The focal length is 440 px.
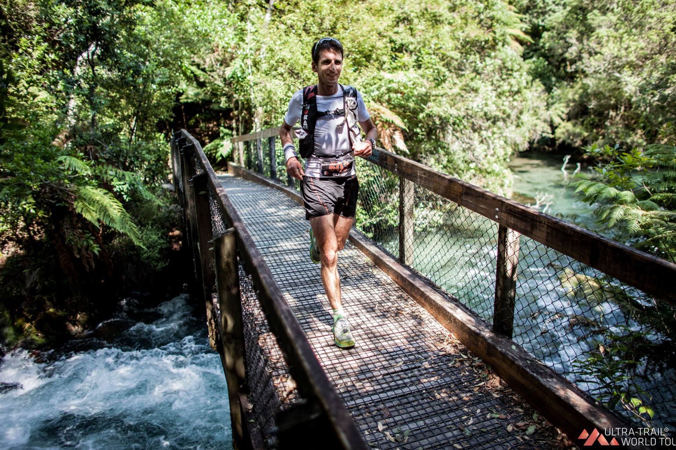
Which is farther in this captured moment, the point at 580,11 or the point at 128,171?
the point at 580,11

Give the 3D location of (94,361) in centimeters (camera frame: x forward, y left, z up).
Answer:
(643, 354, -199)

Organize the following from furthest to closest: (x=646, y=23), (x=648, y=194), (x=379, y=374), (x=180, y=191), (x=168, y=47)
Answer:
1. (x=646, y=23)
2. (x=168, y=47)
3. (x=180, y=191)
4. (x=648, y=194)
5. (x=379, y=374)

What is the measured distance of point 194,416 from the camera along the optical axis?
5170 mm

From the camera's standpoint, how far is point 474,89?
38.8 ft

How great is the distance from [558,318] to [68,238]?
23.7 feet

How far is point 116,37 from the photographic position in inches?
334

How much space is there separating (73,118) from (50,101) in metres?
0.62

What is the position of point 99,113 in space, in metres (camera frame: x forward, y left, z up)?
(8.60, 4.65, 2.18)

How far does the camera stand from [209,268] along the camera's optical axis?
4.85m

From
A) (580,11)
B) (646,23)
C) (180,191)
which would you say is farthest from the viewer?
(580,11)

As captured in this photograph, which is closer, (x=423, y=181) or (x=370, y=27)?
(x=423, y=181)

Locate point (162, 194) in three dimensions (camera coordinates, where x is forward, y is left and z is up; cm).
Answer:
(983, 391, 68)

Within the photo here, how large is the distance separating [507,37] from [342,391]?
1408cm

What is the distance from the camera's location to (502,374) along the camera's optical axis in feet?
9.03

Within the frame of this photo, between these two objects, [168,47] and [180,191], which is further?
[168,47]

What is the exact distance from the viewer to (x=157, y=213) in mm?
8953

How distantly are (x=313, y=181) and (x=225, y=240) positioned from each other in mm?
886

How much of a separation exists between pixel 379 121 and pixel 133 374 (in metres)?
6.40

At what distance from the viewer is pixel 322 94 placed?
299 centimetres

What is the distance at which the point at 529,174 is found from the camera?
18.3 m

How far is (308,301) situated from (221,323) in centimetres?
120

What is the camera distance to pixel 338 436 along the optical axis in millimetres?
1083
